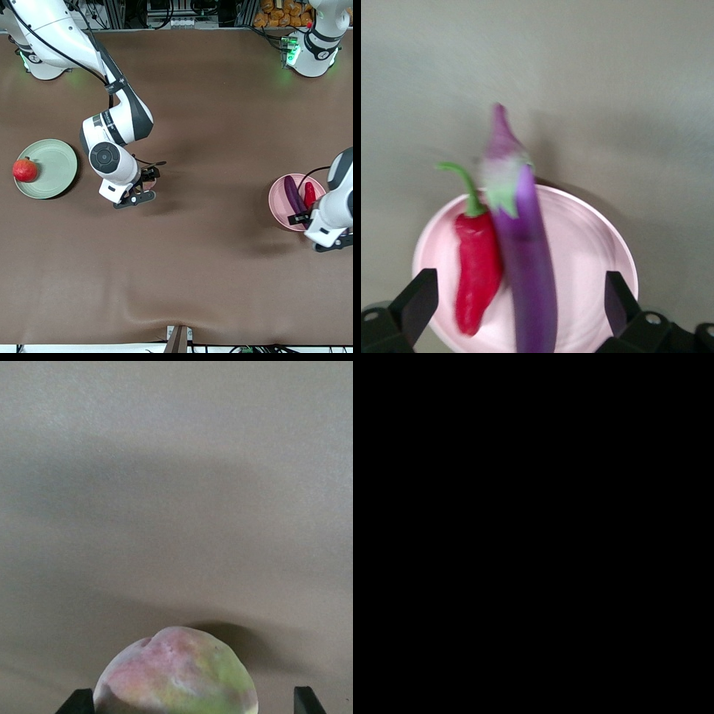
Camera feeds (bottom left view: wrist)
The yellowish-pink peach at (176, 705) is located 3.3 centimetres from the end effector's fingertips.
